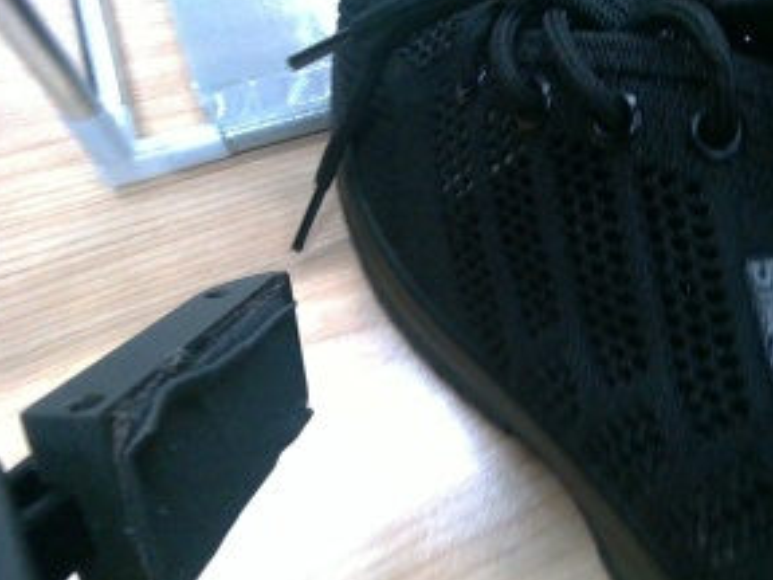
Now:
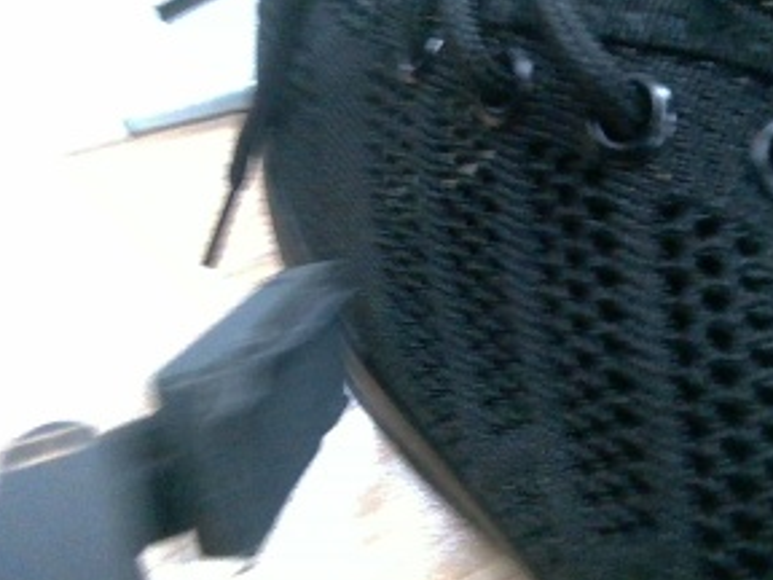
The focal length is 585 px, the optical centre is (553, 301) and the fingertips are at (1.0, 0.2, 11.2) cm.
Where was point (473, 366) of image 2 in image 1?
[515, 290]
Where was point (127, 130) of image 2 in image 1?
[229, 148]
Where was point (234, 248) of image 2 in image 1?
[320, 235]
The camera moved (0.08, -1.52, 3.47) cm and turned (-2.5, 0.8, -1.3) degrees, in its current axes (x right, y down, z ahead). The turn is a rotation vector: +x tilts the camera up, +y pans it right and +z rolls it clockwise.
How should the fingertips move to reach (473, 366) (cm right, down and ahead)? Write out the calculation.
Same point in image 1: (515, 290)
Lens distortion: small
Corrected for the turn = (515, 290) rotated by (2.5, -0.8, 1.3) degrees = (507, 263)
Parallax in y = 263 − 366 = -103 px
Pixels from centre = 263 − 301 = -38 px
Depth = (focal length × move down − pixels from centre × move ahead) / parallax = (585 × (-1.52) − (-38) × 3.47) / (-103) = (-889.2 − (-131.86)) / (-103) = -757.34 / (-103) = 7.4 cm
Right of the camera = (x − centre x) × depth / focal length = (473 − 553) × 7.4 / 585 = -1.0 cm
Down from the camera = (y − centre y) × depth / focal length = (366 − 301) × 7.4 / 585 = 0.8 cm
Offset = (right, down, depth) − fingertips = (-1.0, 0.8, 7.4) − (1.0, 0.2, 11.2) = (-2.0, 0.6, -3.8) cm
Between the fingers? maybe
